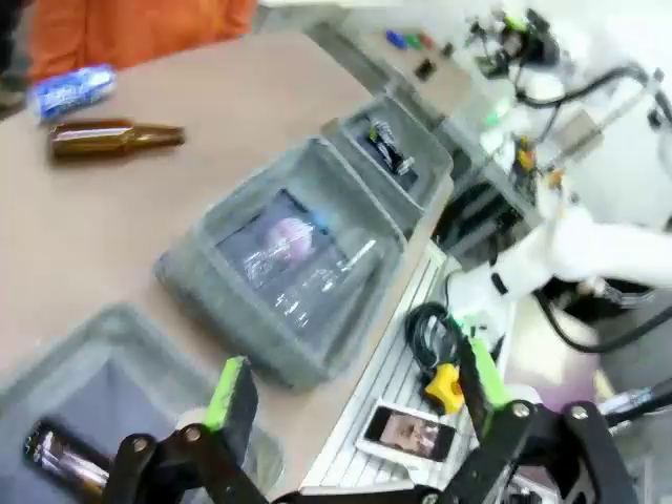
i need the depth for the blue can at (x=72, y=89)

It's 0.387 m away.

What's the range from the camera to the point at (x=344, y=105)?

The point at (x=344, y=105) sits about 0.835 m away.

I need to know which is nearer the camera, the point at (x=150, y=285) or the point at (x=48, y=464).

Pretty sure it's the point at (x=48, y=464).

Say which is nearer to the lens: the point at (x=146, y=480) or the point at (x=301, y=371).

The point at (x=146, y=480) is closest.

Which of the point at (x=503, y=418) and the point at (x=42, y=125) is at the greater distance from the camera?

The point at (x=42, y=125).

